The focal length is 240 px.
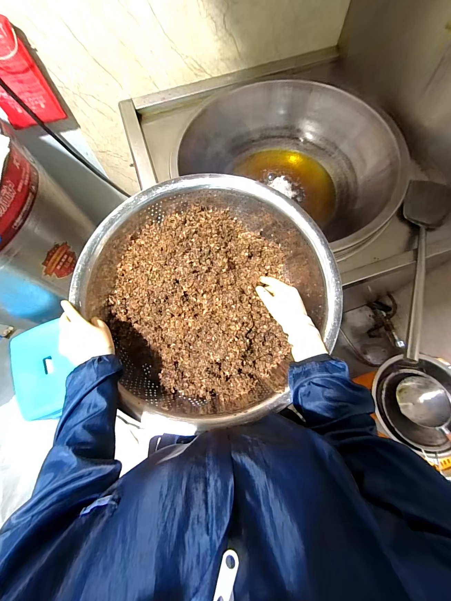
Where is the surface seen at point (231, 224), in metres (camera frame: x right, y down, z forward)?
(0.017, -0.211, 0.674)

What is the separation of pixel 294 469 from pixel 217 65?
4.361 feet

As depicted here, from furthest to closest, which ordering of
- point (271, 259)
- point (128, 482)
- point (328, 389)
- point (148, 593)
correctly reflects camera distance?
1. point (271, 259)
2. point (328, 389)
3. point (128, 482)
4. point (148, 593)

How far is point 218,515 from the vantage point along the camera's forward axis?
0.649 ft

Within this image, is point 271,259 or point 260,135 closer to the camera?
point 271,259

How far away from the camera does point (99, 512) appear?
0.737 feet

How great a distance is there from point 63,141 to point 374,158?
1.22 metres

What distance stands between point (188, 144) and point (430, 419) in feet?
4.74

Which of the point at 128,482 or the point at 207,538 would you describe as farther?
the point at 128,482

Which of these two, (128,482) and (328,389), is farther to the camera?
(328,389)

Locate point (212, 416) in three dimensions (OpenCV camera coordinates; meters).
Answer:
(-0.031, 0.267, 0.559)

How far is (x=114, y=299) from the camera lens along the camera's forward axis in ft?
1.98

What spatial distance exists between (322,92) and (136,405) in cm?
128.2

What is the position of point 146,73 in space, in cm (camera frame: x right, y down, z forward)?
(-29.9, -85.2, 91.3)

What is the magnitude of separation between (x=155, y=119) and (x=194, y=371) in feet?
3.37

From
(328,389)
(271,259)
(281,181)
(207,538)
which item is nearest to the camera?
(207,538)

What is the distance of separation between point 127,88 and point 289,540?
130.8cm

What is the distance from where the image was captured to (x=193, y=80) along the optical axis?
3.218 feet

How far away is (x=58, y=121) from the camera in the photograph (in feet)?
3.11

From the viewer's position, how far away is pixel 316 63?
3.781 feet

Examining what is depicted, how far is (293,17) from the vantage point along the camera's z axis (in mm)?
937

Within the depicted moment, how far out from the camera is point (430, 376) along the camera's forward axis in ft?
3.33

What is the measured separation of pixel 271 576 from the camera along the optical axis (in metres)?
0.16
